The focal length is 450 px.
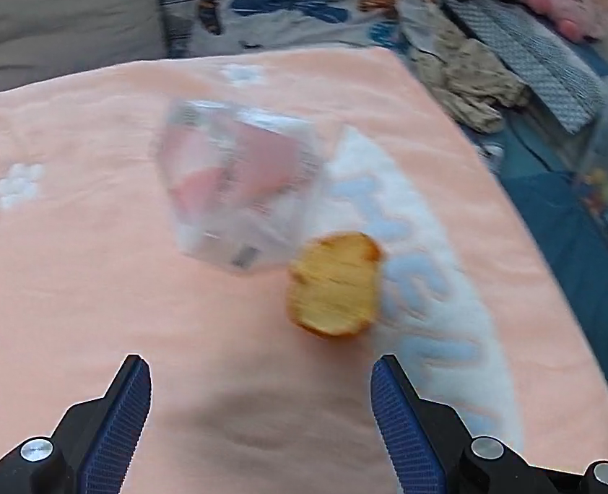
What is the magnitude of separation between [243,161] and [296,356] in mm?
108

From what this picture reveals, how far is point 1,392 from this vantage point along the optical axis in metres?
0.187

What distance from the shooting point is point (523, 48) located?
0.878 metres

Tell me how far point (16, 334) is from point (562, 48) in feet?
3.554

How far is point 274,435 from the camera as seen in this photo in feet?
0.652

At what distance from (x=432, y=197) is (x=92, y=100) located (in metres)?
0.284

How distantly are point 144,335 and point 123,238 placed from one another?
0.221ft

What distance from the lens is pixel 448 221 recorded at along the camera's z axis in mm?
293

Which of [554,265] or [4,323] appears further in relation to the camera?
[554,265]

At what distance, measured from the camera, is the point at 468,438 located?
8.3 cm

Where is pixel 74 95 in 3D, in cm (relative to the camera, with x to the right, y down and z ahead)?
(-19.6, -13.3, 33.3)

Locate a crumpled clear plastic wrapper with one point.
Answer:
[237,186]

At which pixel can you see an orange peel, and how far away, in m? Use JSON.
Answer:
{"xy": [336, 284], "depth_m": 0.234}

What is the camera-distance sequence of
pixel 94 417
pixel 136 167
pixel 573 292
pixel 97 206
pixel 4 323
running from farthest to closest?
pixel 573 292 → pixel 136 167 → pixel 97 206 → pixel 4 323 → pixel 94 417

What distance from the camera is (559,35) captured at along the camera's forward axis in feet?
2.769

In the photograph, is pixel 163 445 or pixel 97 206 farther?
pixel 97 206

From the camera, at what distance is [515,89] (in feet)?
2.899

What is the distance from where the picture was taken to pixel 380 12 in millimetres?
908

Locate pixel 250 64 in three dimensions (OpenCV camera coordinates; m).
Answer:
(-0.047, -0.168, 0.384)
